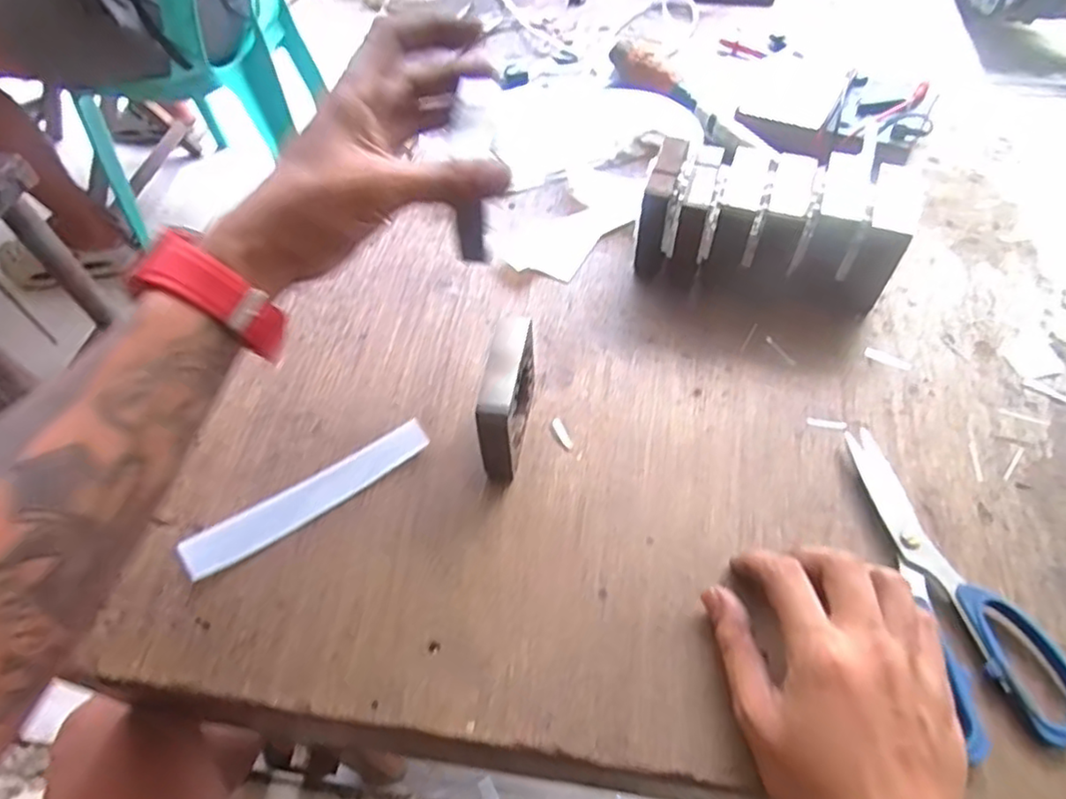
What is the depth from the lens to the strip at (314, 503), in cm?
40.5
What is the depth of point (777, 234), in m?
0.442
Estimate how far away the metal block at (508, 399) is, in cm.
39.6
